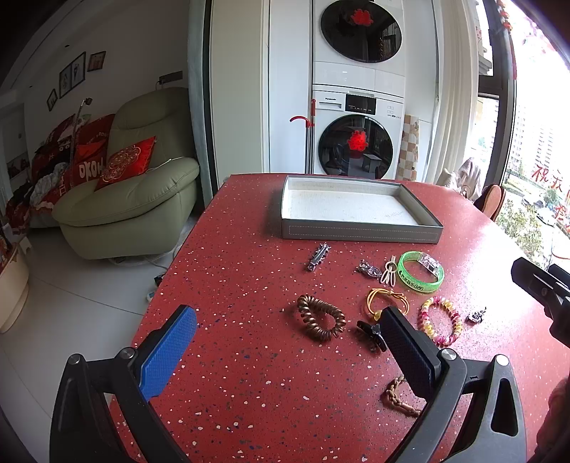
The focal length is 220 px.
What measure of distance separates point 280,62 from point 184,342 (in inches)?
56.76

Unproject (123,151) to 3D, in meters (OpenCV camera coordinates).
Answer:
(-1.079, -0.607, 1.054)

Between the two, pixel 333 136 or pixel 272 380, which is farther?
pixel 333 136

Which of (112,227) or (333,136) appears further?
(333,136)

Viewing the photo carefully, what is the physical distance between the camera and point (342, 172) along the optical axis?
1360 mm

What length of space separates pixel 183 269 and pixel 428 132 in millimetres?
1800

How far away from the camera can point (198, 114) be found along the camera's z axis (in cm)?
93.2

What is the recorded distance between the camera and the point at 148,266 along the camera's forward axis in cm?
107.5

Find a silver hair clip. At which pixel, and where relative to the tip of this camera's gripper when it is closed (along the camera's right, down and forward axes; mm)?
(318, 256), offset (43, -17, 171)

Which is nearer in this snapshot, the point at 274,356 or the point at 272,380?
the point at 272,380

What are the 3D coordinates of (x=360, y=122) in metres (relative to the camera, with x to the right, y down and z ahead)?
(0.449, -0.746, 1.151)

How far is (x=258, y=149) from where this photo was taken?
3.412ft

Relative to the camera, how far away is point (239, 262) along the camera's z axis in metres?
0.307

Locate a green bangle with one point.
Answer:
[417, 285]

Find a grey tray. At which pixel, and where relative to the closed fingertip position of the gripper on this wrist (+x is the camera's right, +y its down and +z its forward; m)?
(360, 231), offset (0.115, -0.054, 0.202)

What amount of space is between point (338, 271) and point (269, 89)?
1276mm

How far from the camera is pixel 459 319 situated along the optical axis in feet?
0.657

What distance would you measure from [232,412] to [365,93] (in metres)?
1.470

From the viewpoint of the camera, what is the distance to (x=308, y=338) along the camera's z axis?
8.20 inches

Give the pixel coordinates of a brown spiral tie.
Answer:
[306,310]

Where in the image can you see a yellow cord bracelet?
(378,294)

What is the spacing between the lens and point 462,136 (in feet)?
2.778

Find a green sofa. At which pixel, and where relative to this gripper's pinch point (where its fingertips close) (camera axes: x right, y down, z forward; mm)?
[135, 199], offset (-683, -234, 677)
